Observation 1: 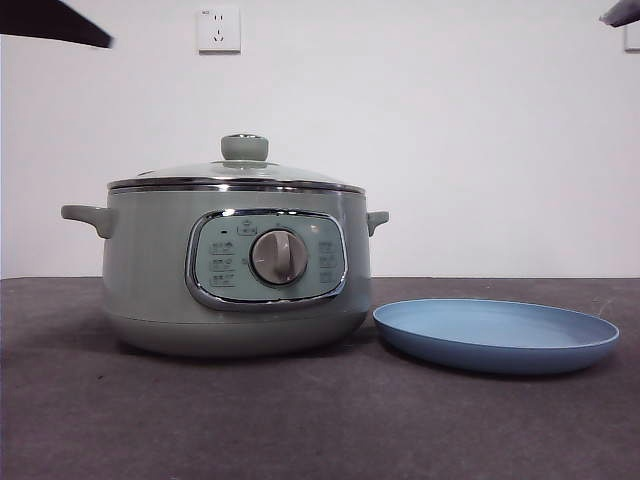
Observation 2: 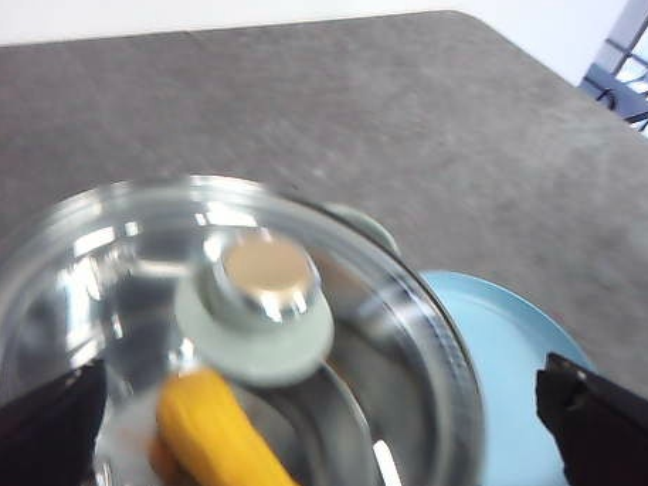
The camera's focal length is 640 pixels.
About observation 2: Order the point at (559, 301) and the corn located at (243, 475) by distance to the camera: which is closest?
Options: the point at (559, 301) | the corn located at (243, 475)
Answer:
the corn located at (243, 475)
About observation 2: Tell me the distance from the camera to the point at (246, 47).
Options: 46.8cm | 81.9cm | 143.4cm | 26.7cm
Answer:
81.9cm
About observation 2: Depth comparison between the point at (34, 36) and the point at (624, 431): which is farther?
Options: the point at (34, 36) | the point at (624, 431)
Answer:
the point at (34, 36)
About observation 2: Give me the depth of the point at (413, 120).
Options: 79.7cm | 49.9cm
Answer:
79.7cm
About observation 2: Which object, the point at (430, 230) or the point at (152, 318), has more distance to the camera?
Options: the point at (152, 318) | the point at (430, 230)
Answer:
the point at (430, 230)
